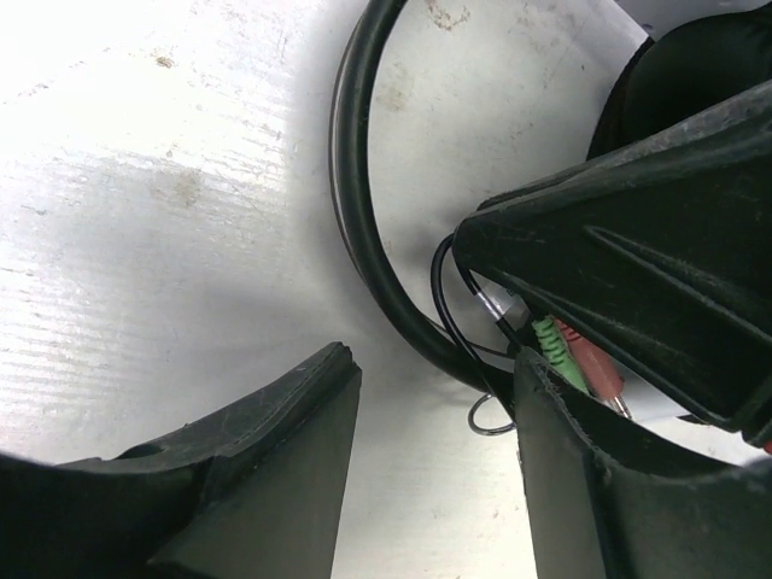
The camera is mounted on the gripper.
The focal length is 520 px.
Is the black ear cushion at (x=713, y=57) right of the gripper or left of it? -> For the black ear cushion at (x=713, y=57), it's right.
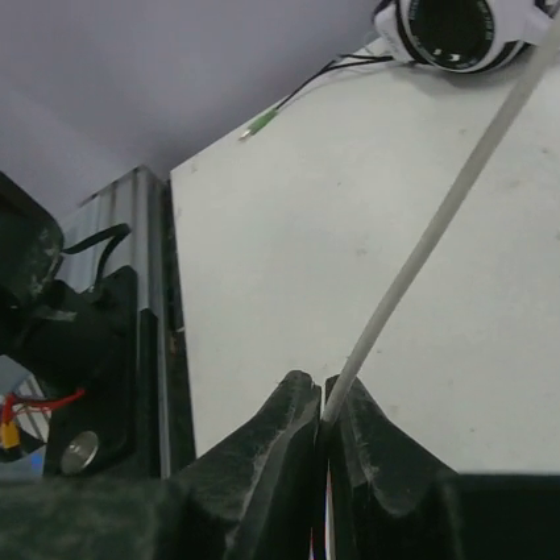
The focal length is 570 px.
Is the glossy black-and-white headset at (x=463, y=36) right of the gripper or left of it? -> For the glossy black-and-white headset at (x=463, y=36), it's right.
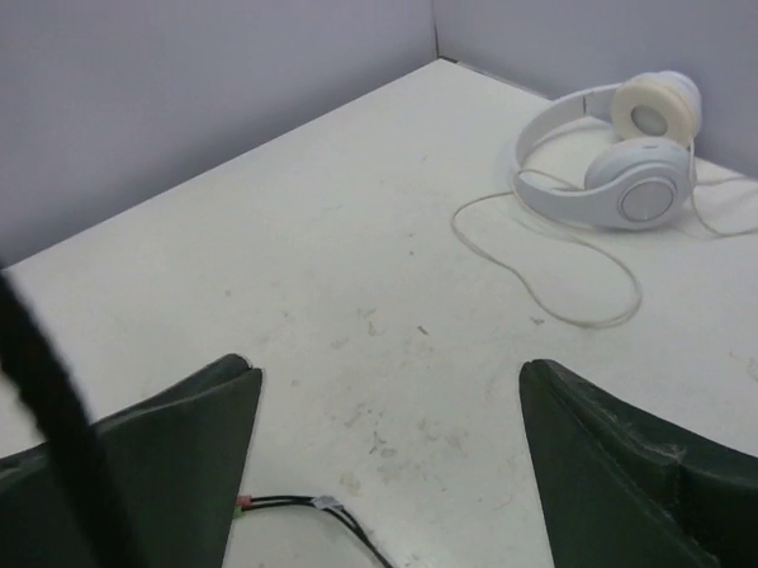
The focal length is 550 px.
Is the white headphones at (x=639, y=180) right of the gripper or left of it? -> For the white headphones at (x=639, y=180), it's right.
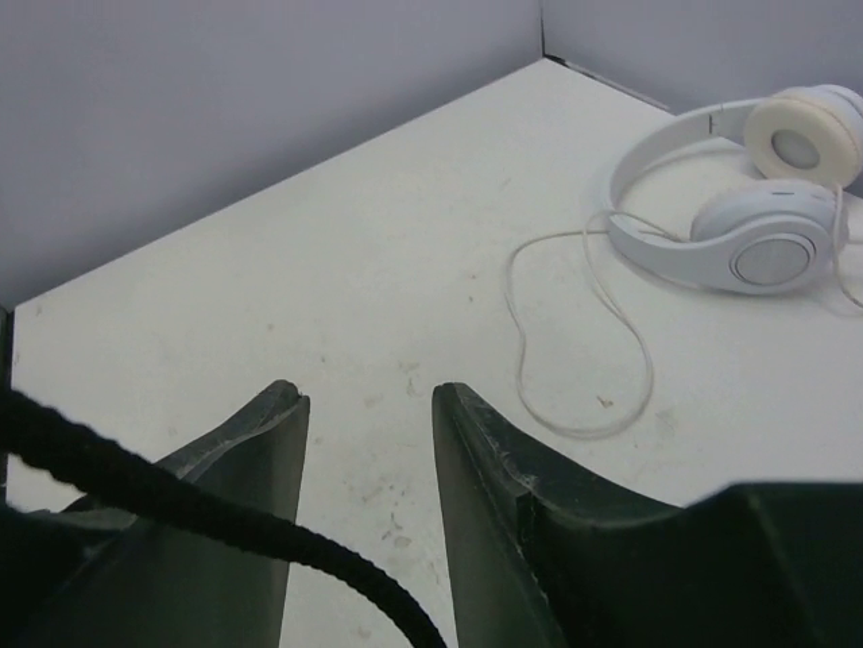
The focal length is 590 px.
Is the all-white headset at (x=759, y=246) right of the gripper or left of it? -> For the all-white headset at (x=759, y=246), it's right.
